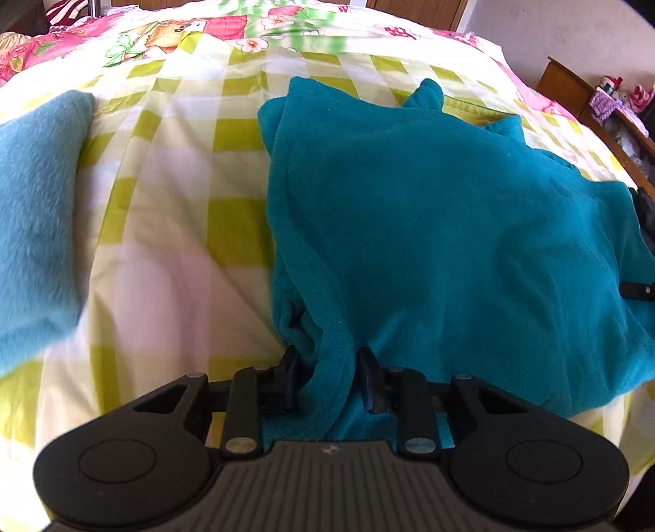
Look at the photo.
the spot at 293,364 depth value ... 11.9 cm
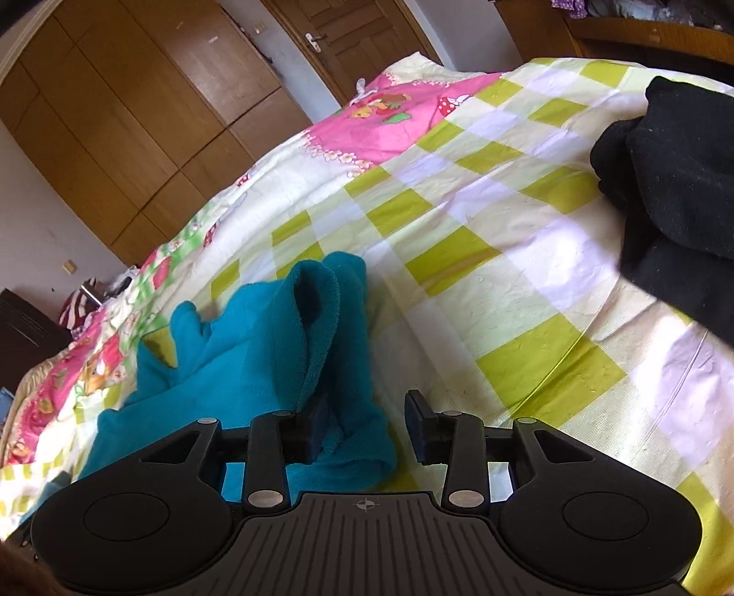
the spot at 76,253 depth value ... 159.9 cm
